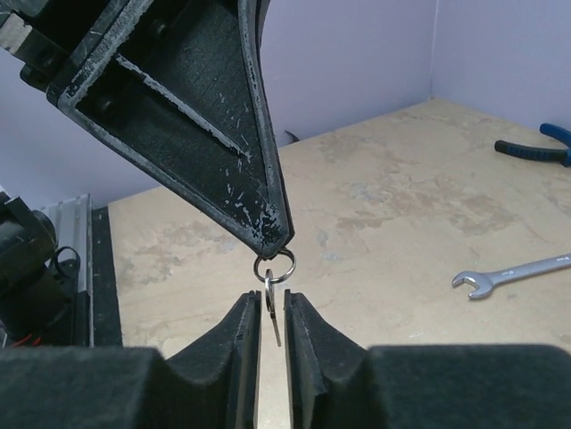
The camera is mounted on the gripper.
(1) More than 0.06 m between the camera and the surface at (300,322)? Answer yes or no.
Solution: Yes.
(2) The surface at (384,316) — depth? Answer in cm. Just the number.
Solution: 38.2
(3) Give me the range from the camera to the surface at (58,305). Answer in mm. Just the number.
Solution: 418
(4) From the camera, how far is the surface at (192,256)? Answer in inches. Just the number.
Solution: 19.7
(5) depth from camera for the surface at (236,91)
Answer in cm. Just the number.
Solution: 12.7
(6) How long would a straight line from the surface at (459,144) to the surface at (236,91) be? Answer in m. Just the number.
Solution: 0.616
